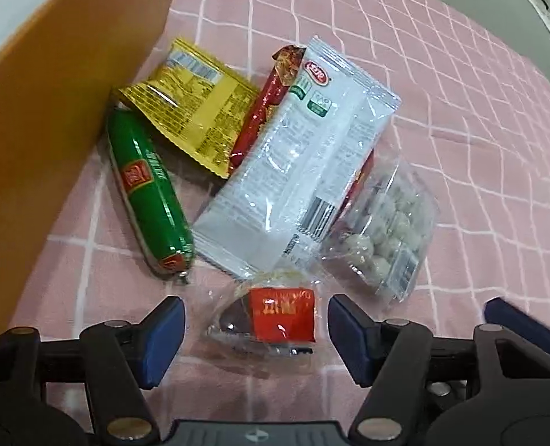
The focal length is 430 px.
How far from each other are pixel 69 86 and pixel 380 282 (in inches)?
6.48

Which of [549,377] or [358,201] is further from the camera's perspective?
[358,201]

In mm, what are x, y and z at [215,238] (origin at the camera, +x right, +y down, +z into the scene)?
(-28, 7, 200)

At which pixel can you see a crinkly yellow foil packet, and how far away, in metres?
(190, 101), 0.209 metres

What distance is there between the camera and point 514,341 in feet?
0.291

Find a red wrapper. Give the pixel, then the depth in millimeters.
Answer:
[265, 101], 230 millimeters

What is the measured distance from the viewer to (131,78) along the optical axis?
0.724 feet

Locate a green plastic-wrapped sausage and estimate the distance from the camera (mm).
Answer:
[147,192], 181 mm

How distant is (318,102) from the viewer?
0.717 feet

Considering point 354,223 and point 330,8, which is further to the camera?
point 330,8

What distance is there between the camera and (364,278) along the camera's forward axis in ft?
0.684

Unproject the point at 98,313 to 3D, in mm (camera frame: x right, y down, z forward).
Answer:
(-73, 38, 164)

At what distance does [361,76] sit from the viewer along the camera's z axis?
9.11 inches

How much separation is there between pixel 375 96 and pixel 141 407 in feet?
0.691

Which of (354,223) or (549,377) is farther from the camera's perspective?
(354,223)

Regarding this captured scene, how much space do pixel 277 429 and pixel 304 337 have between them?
76 mm

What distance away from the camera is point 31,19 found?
82mm

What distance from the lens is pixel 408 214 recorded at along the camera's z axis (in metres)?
0.229

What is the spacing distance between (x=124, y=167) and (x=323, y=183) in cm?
9.7

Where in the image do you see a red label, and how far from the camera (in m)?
[273,321], 0.141 m

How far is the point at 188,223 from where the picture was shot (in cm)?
20.3
